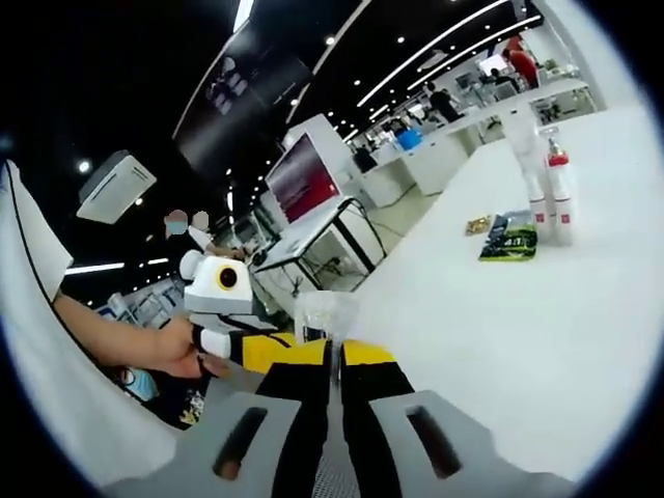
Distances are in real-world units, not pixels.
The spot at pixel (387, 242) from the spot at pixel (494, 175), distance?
Around 195.3 centimetres

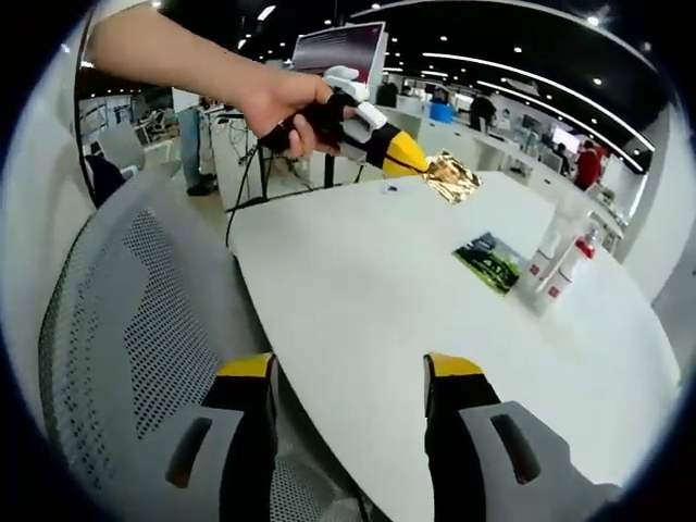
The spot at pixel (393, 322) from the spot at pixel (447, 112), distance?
Around 309.2 centimetres

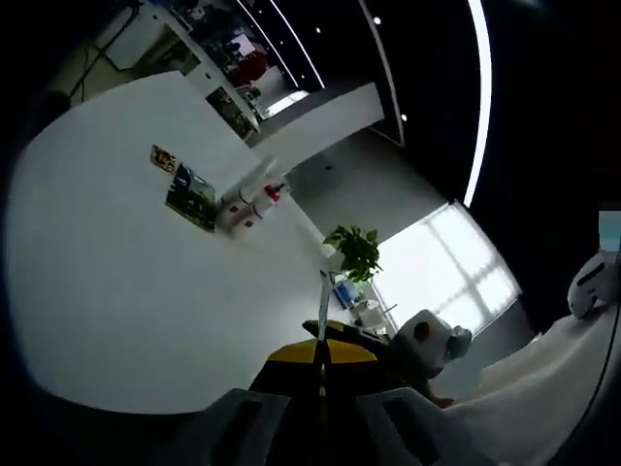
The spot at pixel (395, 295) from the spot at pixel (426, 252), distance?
Around 69.3 centimetres

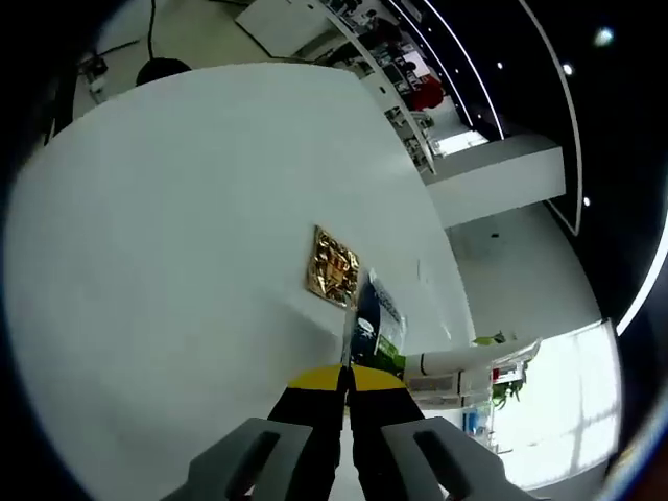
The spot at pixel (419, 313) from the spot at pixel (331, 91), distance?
Around 43.5 centimetres

